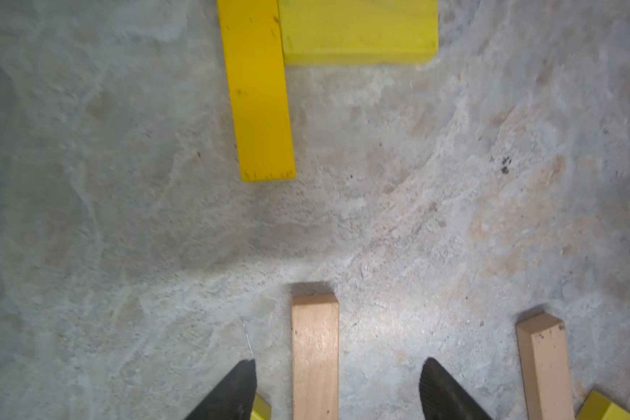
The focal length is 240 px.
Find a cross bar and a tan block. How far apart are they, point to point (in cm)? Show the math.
Cross bar: pixel (357, 33), depth ≈ 13.0 cm
Tan block: pixel (314, 362), depth ≈ 14.8 cm
Offset across the image ≈ 17.6 cm
Depth offset = 14.8 − 13.0 = 1.8 cm
Straight-line distance = √(offset across the image² + depth offset²) = √(17.6² + 1.8²) = 17.7 cm
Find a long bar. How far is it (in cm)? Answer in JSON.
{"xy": [259, 91], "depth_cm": 12.6}
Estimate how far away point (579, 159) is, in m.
0.175
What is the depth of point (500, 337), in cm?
18.4
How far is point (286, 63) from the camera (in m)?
0.134
